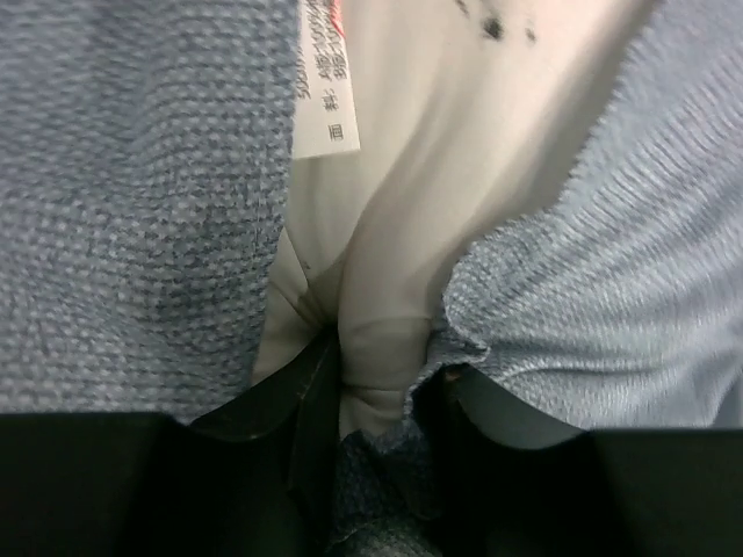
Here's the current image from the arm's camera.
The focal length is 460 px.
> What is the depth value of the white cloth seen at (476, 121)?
0.120 m
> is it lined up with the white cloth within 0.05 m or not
no
